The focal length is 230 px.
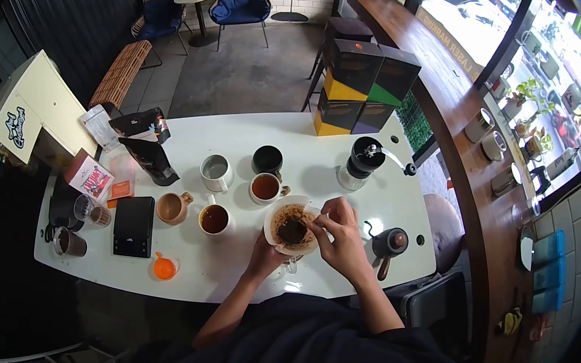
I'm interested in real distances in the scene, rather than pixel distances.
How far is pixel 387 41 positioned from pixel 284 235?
1009 millimetres

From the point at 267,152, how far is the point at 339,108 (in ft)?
0.79

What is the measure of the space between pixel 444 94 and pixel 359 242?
2.393 feet

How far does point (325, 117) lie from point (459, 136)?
1.570ft

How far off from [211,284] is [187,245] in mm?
129

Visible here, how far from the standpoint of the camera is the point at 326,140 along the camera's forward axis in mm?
731

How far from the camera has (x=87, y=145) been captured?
54.7cm

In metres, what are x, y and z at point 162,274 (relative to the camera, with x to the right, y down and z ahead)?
(-0.329, 0.252, 0.492)

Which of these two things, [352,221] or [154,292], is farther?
[154,292]

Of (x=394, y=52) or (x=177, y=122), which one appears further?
(x=177, y=122)

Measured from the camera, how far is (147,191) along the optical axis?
0.61m

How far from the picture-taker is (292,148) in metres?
0.71

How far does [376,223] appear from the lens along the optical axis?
2.077ft

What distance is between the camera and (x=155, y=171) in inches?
21.25

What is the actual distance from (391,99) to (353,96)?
0.408 ft

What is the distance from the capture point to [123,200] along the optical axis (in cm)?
55.4

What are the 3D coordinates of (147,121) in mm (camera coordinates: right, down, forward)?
(-441, -185, 585)

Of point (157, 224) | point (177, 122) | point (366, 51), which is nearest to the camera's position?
point (366, 51)

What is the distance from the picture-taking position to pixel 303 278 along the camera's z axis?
54.8cm

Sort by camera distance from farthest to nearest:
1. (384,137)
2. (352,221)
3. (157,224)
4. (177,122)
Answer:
(384,137), (177,122), (157,224), (352,221)

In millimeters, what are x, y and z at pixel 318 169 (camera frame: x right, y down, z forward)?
(83, -36, 669)

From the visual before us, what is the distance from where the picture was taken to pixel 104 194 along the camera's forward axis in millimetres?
566
